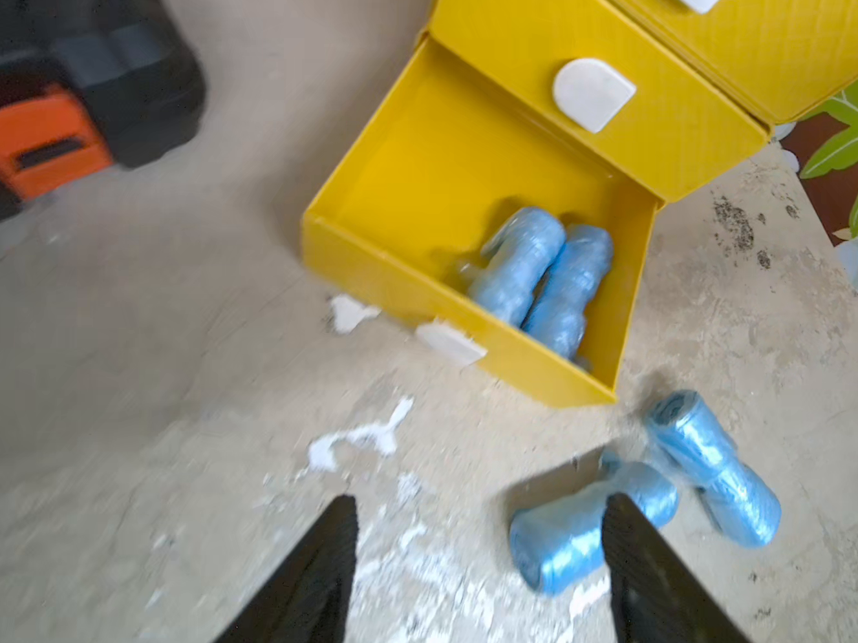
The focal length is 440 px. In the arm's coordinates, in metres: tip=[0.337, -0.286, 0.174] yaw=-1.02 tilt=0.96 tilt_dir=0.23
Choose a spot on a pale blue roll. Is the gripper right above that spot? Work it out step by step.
Pale blue roll: pixel (557, 530)
Going straight down, the gripper lands at: (362, 497)
Offset right in the image ≈ 0.097 m
Offset up in the image ≈ -0.015 m
Image right, in the arm's axes = (cos(yaw), sin(yaw)) = (cos(-1.02), sin(-1.02)) = (0.523, -0.852)
Image up, in the arm's axes = (-sin(yaw), cos(yaw)) = (0.852, 0.523)
Move = offset right × image right + offset up × image up = 0.097 × (0.523, -0.852) + (-0.015) × (0.852, 0.523) = (0.038, -0.090) m
New position = tip + move = (0.337, -0.286) + (0.038, -0.090) = (0.375, -0.376) m
Length of the move = √(0.038² + (-0.090)²) = 0.098 m
Lined up (within 0.02 m)? 0.098 ≥ 0.02, so no
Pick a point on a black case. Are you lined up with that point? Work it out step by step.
Black case: pixel (10, 2)
Going straight down, the gripper lands at: (362, 497)
Offset right in the image ≈ -0.165 m
Offset up in the image ≈ 0.166 m
Image right, in the arm's axes = (cos(yaw), sin(yaw)) = (cos(-1.02), sin(-1.02)) = (0.523, -0.852)
Image up, in the arm's axes = (-sin(yaw), cos(yaw)) = (0.852, 0.523)
Move = offset right × image right + offset up × image up = -0.165 × (0.523, -0.852) + 0.166 × (0.852, 0.523) = (0.055, 0.227) m
New position = tip + move = (0.337, -0.286) + (0.055, 0.227) = (0.392, -0.059) m
Length of the move = √(0.055² + 0.227²) = 0.234 m
Lined up (within 0.02 m)? 0.234 ≥ 0.02, so no
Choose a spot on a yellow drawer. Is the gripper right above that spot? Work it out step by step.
Yellow drawer: pixel (518, 15)
Going straight down, the gripper lands at: (362, 497)
Offset right in the image ≈ 0.034 m
Offset up in the image ≈ 0.209 m
Image right, in the arm's axes = (cos(yaw), sin(yaw)) = (cos(-1.02), sin(-1.02)) = (0.523, -0.852)
Image up, in the arm's axes = (-sin(yaw), cos(yaw)) = (0.852, 0.523)
Move = offset right × image right + offset up × image up = 0.034 × (0.523, -0.852) + 0.209 × (0.852, 0.523) = (0.196, 0.080) m
New position = tip + move = (0.337, -0.286) + (0.196, 0.080) = (0.533, -0.206) m
Length of the move = √(0.196² + 0.080²) = 0.212 m
Lined up (within 0.02 m)? 0.212 ≥ 0.02, so no
